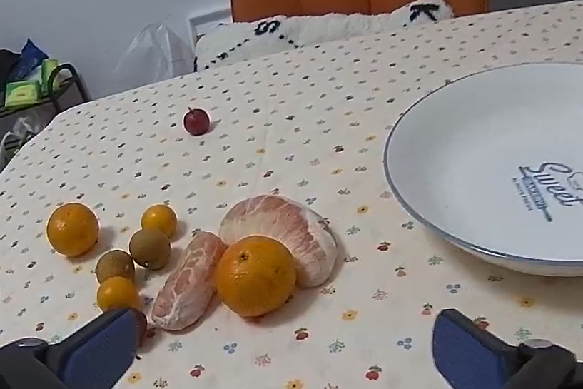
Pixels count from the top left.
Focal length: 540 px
Compared with the orange near column 255, row 275, does the small dark red fruit near column 196, row 120 have more room between it and the photo's bottom edge? yes
With pixel rows counted downward from the top edge, which has the larger row number, the orange near column 255, row 275 or the small dark red fruit near column 196, row 120? the orange
If the orange near column 255, row 275 and the small dark red fruit near column 196, row 120 swapped places, would the orange near column 255, row 275 look bigger to the camera afterward? no
When painting this scene from back to front, would the orange near column 255, row 275 be painted after the small dark red fruit near column 196, row 120? yes
